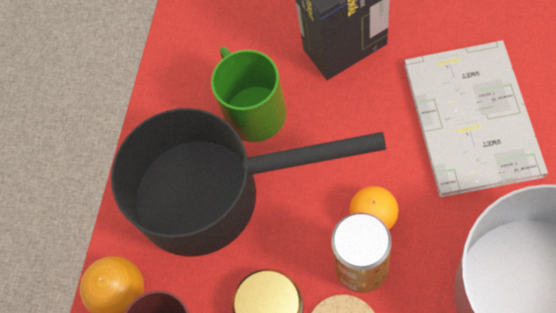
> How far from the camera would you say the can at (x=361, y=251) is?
80.7 centimetres
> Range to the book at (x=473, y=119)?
96.9 centimetres
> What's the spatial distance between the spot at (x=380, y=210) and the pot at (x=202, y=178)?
24.8 centimetres
